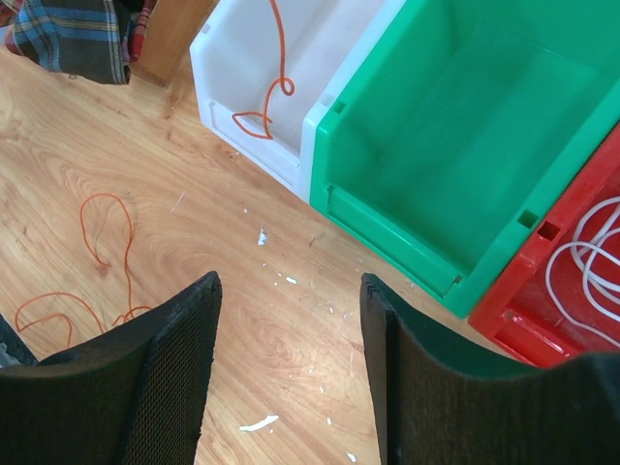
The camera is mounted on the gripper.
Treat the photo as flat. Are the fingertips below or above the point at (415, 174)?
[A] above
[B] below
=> [B] below
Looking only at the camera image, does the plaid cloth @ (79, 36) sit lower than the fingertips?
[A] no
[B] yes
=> [A] no
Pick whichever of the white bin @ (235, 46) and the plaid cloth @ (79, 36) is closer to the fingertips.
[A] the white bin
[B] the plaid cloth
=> [A] the white bin
